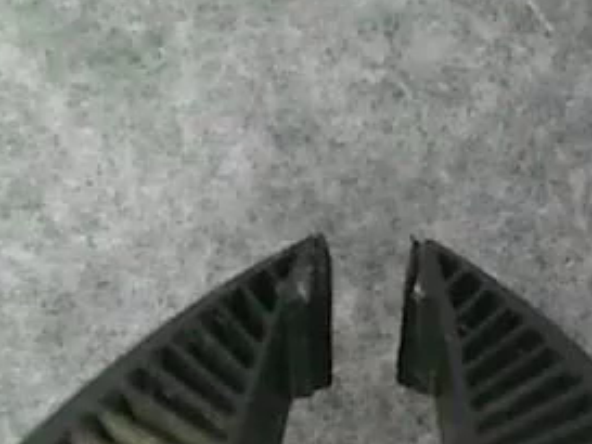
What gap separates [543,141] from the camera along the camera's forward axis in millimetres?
136

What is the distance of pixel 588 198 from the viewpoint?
0.136m

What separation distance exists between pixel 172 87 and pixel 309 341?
44 millimetres

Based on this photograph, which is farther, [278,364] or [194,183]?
[194,183]

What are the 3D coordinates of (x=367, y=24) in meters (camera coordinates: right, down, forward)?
(0.010, -0.028, 0.136)

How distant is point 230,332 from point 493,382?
30 mm

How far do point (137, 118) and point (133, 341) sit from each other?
0.100 ft

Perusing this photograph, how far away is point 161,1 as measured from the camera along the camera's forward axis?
0.138 metres

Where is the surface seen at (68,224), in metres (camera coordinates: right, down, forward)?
(-0.031, 0.000, 0.138)

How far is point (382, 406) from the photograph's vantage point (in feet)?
0.448

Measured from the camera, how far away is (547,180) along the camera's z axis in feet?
0.447

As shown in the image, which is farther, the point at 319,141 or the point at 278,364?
the point at 319,141

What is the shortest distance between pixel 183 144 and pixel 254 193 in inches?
0.47

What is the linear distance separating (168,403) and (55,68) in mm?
56

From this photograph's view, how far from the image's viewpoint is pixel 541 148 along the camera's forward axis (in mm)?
136

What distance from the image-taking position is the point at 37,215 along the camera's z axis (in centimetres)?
13.8

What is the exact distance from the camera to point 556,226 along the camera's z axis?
136mm

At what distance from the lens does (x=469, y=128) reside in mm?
136

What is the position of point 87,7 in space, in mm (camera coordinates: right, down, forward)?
(-29, -30, 138)

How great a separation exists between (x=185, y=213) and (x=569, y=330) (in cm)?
5.6
